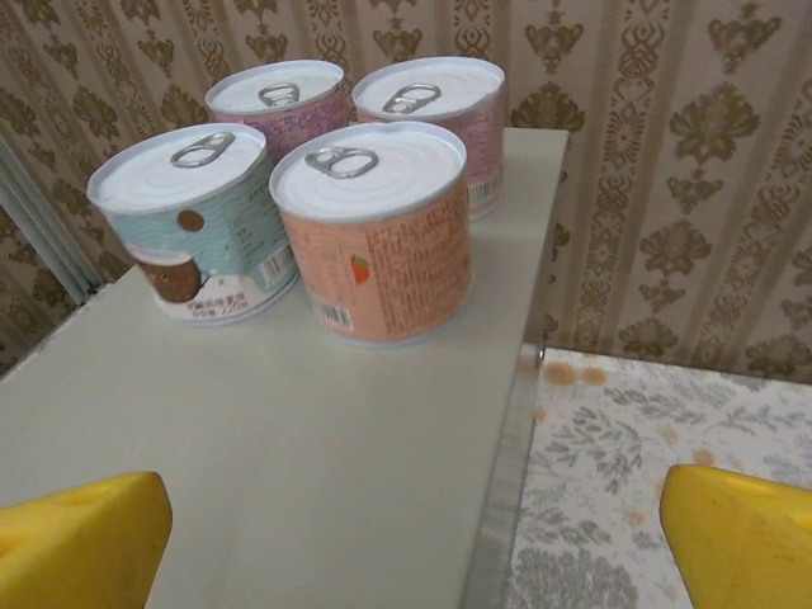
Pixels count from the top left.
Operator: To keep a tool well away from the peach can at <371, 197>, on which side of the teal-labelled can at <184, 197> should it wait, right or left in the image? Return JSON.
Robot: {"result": "left"}
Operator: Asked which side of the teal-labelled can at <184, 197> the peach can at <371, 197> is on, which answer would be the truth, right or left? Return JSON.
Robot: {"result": "right"}
